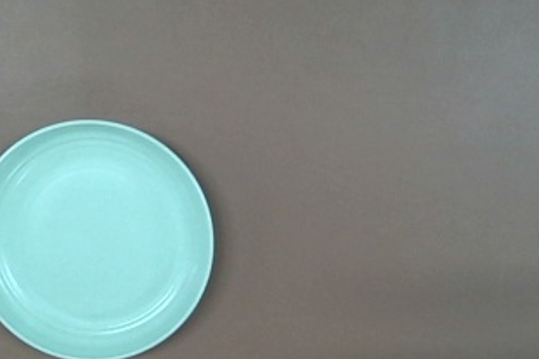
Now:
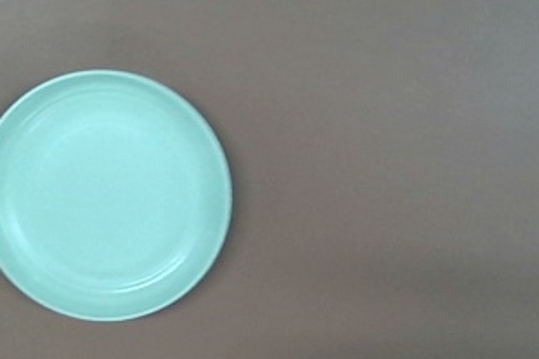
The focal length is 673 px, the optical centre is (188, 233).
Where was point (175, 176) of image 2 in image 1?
[159, 215]
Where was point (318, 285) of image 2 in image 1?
[307, 309]
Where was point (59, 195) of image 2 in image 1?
[49, 243]
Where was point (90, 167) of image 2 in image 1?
[77, 213]
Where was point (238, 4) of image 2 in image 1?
[204, 47]
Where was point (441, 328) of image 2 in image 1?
[433, 342]
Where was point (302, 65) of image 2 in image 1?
[271, 98]
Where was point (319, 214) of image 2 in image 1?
[302, 240]
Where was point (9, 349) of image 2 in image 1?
out of view
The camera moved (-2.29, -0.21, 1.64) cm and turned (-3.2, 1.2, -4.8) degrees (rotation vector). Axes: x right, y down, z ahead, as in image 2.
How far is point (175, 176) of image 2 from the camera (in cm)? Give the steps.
Same point in image 1: (159, 215)
Lens distortion: small
Without the rotation = (159, 215) rotated by (3.2, -1.2, 4.8) degrees = (148, 174)
Parallax in x = 148 − 175 = -27 px
Pixels from centre = 148 − 188 = -40 px
Depth = (focal length × move right − pixels from centre × move ahead) ÷ parallax = (673 × (-2.29) − (-40) × 1.64) ÷ (-27) = (-1541.17 − (-65.6)) ÷ (-27) = -1475.57 ÷ (-27) = 54.7 cm
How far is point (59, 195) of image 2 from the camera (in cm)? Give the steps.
Same point in image 1: (49, 243)
Lens distortion: small
Without the rotation = (49, 243) rotated by (3.2, -1.2, 4.8) degrees = (35, 193)
Parallax in x = 35 − 59 = -24 px
Pixels from centre = 35 − 188 = -153 px
Depth = (focal length × move right − pixels from centre × move ahead) ÷ parallax = (673 × (-2.29) − (-153) × 1.64) ÷ (-24) = (-1541.17 − (-250.92)) ÷ (-24) = -1290.25 ÷ (-24) = 53.8 cm
